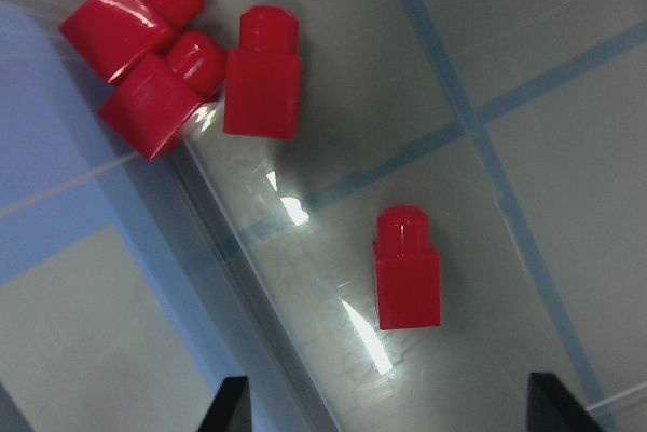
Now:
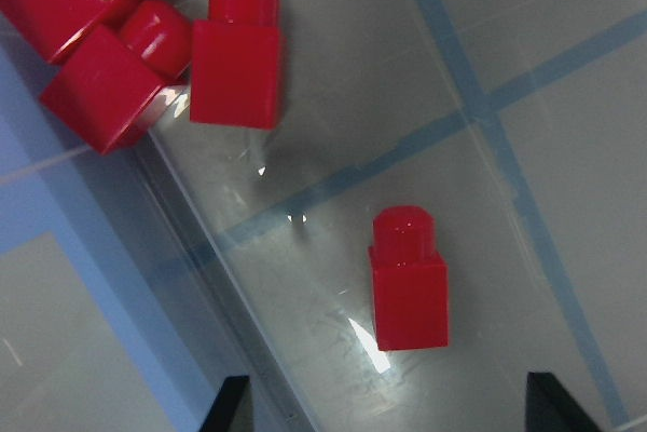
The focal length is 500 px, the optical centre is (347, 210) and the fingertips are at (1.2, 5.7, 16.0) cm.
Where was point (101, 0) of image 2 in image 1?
[152, 32]
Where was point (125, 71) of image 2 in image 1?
[170, 91]
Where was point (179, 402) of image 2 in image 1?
[211, 372]
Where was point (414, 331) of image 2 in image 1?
[411, 313]
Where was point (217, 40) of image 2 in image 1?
[247, 66]
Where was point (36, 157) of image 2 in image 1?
[93, 163]
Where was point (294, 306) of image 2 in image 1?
[307, 292]
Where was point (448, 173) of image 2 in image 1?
[442, 178]
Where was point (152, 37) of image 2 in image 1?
[192, 62]
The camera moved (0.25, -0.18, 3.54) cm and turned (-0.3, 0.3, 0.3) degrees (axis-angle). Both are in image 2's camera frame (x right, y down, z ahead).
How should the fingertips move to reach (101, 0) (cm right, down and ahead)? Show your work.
In image 1: (152, 32)
Lens distortion: small
With the camera's turn undone = (152, 32) rotated by (0.3, -0.3, -0.3) degrees = (148, 30)
Shift in x = 148 - 101 = 47 px
Pixels from centre = 148 - 347 = -199 px
Depth = (focal length · move right - pixels from centre · move ahead) / shift = (500 · 0.25 - (-199) · 3.54) / 47 = (125 - (-704.46)) / 47 = 829.46 / 47 = 17.6 cm
Right of the camera = (x - centre x) · depth / focal length = (101 - 347) · 17.6 / 500 = -8.7 cm
Down from the camera = (y - centre y) · depth / focal length = (0 - 210) · 17.6 / 500 = -7.4 cm
From the fingertips = (right, down, depth) - fingertips = (-8.7, -7.4, 17.6) - (1.2, 5.7, 16.0) = (-9.9, -13.1, 1.6) cm
If I closed now, would that point be between the fingertips? no
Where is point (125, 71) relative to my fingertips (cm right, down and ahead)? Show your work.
In image 1: (170, 91)
Lens distortion: small
With the camera's turn undone = (170, 91) rotated by (0.3, -0.3, -0.3) degrees = (166, 89)
Shift in x = 166 - 125 = 41 px
Pixels from centre = 166 - 347 = -181 px
Depth = (focal length · move right - pixels from centre · move ahead) / shift = (500 · 0.25 - (-181) · 3.54) / 41 = (125 - (-640.74)) / 41 = 765.74 / 41 = 18.7 cm
Right of the camera = (x - centre x) · depth / focal length = (125 - 347) · 18.7 / 500 = -8.3 cm
Down from the camera = (y - centre y) · depth / focal length = (71 - 210) · 18.7 / 500 = -5.2 cm
From the fingertips = (right, down, depth) - fingertips = (-8.3, -5.2, 18.7) - (1.2, 5.7, 16.0) = (-9.5, -10.9, 2.7) cm
If I closed now, would that point be between the fingertips? no
